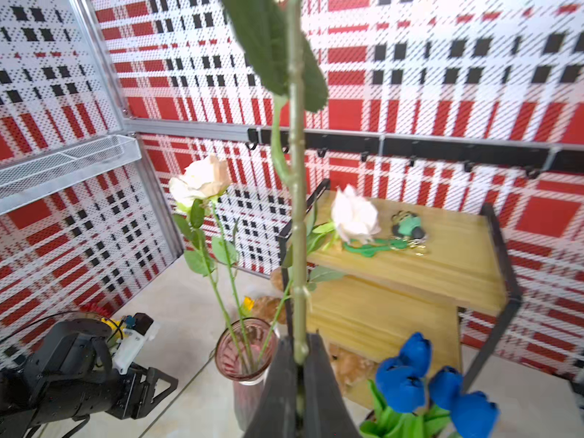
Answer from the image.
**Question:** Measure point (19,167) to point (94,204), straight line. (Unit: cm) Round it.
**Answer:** 19 centimeters

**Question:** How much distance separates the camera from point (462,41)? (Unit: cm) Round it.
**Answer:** 35 centimeters

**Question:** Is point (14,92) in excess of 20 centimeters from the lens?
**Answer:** Yes

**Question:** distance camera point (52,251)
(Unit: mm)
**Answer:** 638 millimeters

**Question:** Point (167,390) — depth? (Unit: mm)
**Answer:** 475 millimeters

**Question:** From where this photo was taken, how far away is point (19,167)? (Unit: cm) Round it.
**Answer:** 53 centimeters

